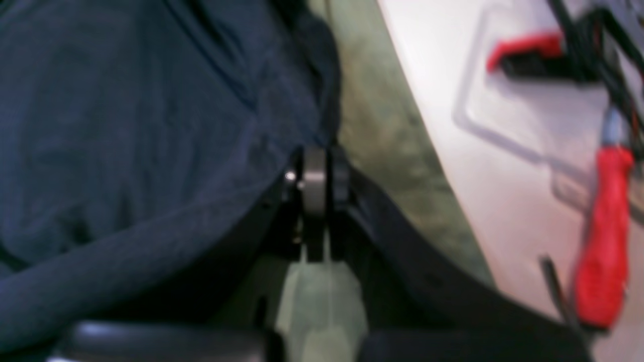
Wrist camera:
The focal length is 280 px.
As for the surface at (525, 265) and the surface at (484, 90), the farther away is the surface at (484, 90).
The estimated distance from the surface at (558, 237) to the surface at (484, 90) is 8.7cm.
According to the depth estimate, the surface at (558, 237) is 13.8cm from the camera.
